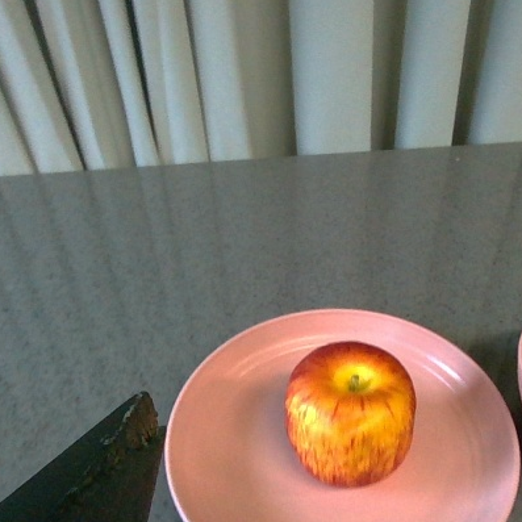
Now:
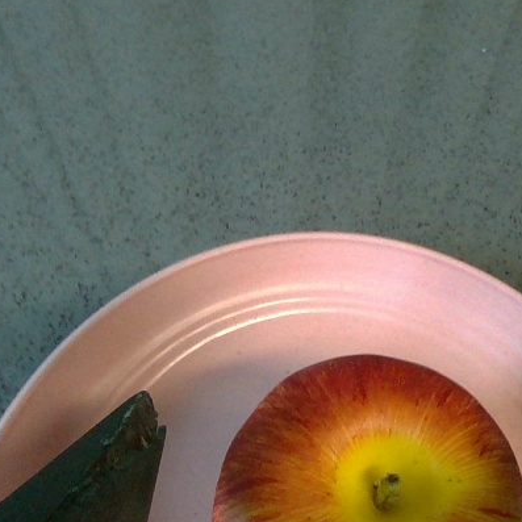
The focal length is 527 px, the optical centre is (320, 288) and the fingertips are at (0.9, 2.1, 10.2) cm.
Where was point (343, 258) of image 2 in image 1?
[358, 322]
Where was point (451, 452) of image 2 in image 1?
[380, 371]
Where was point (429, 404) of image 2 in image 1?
[375, 356]
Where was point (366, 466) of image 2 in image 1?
[346, 373]
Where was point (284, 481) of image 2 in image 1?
[313, 372]
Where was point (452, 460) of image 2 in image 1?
[380, 373]
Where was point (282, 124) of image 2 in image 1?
[334, 260]
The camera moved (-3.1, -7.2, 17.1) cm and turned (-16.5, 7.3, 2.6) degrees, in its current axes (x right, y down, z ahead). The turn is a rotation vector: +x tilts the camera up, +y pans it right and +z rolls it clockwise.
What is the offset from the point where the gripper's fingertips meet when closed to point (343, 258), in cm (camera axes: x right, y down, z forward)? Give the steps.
Same point in image 1: (358, 322)
Lens distortion: small
With the camera's turn undone = (358, 322) rotated by (16.5, -7.3, -2.6) degrees = (288, 168)
Parallax in y = 168 − 258 = -90 px
Pixels from centre = 168 − 288 = -120 px
Depth = (focal length × move down − pixels from centre × move ahead) / parallax = (527 × (-7.2) − (-120) × 17.1) / (-90) = (-3794.4 − (-2052)) / (-90) = -1742.4 / (-90) = 19.4 cm
Right of the camera = (x − centre x) × depth / focal length = (343 − 320) × 19.4 / 527 = 0.8 cm
Down from the camera = (y − centre y) × depth / focal length = (258 − 288) × 19.4 / 527 = -1.1 cm
Offset = (right, down, depth) − fingertips = (0.8, -1.1, 19.4) − (0.9, 2.1, 10.2) = (-0.1, -3.2, 9.2) cm
Between the fingers? no
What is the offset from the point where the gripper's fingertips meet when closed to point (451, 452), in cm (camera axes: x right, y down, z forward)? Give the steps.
Same point in image 1: (380, 371)
Lens distortion: small
With the camera's turn undone = (380, 371) rotated by (16.5, -7.3, -2.6) degrees = (312, 217)
Parallax in y = 217 − 452 = -235 px
Pixels from centre = 217 − 288 = -71 px
Depth = (focal length × move down − pixels from centre × move ahead) / parallax = (527 × (-7.2) − (-71) × 17.1) / (-235) = (-3794.4 − (-1214.1)) / (-235) = -2580.3 / (-235) = 11.0 cm
Right of the camera = (x − centre x) × depth / focal length = (451 − 320) × 11.0 / 527 = 2.7 cm
Down from the camera = (y − centre y) × depth / focal length = (452 − 288) × 11.0 / 527 = 3.4 cm
Offset = (right, down, depth) − fingertips = (2.7, 3.4, 11.0) − (0.9, 2.1, 10.2) = (1.8, 1.3, 0.8) cm
Between the fingers? maybe
